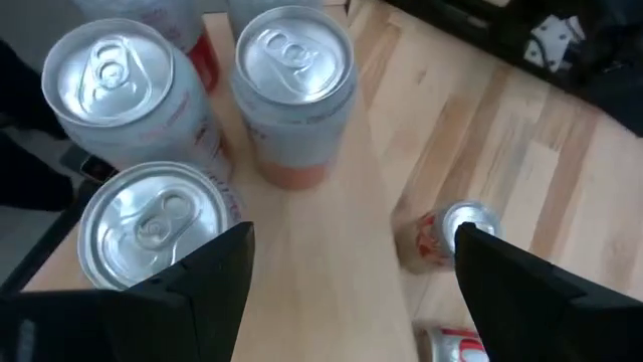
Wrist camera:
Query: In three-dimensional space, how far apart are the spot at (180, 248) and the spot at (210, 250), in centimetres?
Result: Best guess: 5.4cm.
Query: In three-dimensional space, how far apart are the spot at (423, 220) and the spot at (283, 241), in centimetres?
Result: Best guess: 14.9cm.
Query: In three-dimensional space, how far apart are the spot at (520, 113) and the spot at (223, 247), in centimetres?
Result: Best guess: 51.6cm.
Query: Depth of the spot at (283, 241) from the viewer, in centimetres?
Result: The spot at (283, 241) sits about 24.4cm away.
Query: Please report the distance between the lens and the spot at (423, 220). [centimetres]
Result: Close to 31.9cm.
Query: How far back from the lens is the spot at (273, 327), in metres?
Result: That's 0.224m.
